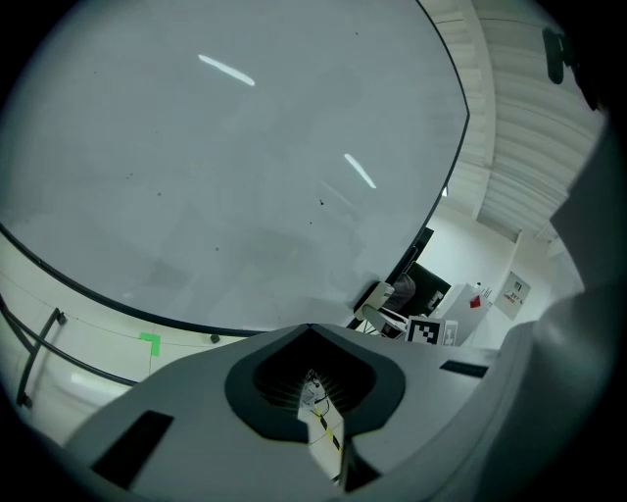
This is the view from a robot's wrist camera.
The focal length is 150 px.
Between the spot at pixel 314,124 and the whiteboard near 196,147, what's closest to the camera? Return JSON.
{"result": "whiteboard near 196,147"}
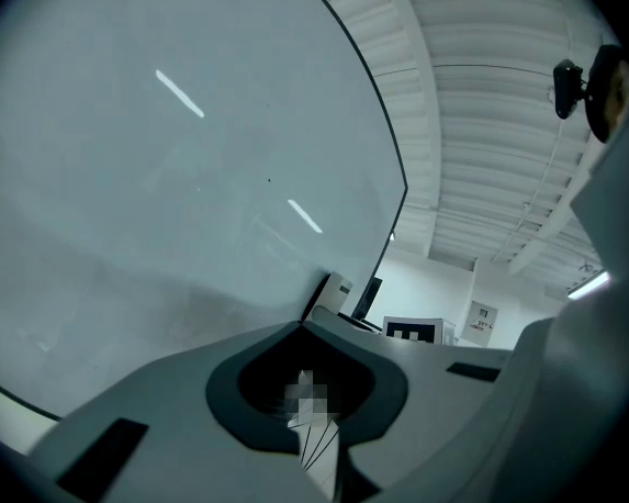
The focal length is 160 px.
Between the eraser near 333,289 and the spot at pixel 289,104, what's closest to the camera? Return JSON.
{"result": "spot at pixel 289,104"}
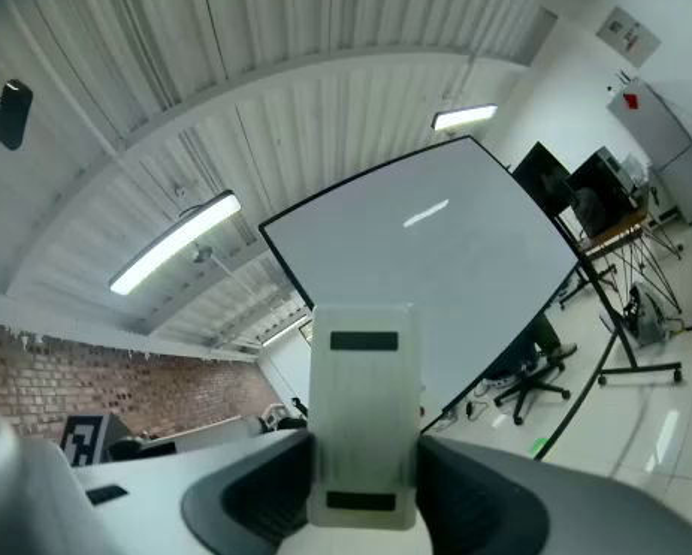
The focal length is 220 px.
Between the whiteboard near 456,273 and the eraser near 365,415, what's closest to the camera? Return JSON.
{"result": "eraser"}
